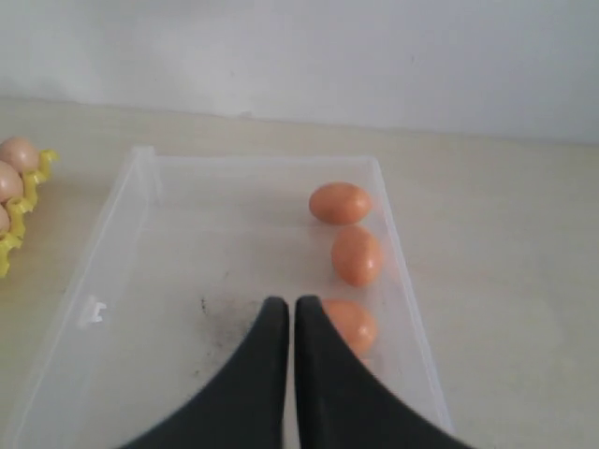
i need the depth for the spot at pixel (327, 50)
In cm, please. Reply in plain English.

Looking through the camera, the spot at pixel (327, 50) is about 53.9 centimetres away.

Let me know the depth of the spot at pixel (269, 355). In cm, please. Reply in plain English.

Relative to the camera, the spot at pixel (269, 355) sits at a depth of 8.7 centimetres.

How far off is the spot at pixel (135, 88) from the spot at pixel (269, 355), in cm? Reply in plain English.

The straight-line distance between the spot at pixel (269, 355) and the spot at pixel (135, 88) is 62.0 centimetres.

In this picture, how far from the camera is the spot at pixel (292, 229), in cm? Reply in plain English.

The spot at pixel (292, 229) is at a depth of 45.9 centimetres.

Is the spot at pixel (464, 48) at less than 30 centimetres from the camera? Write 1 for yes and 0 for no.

0

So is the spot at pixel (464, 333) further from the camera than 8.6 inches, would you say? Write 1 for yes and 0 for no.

1

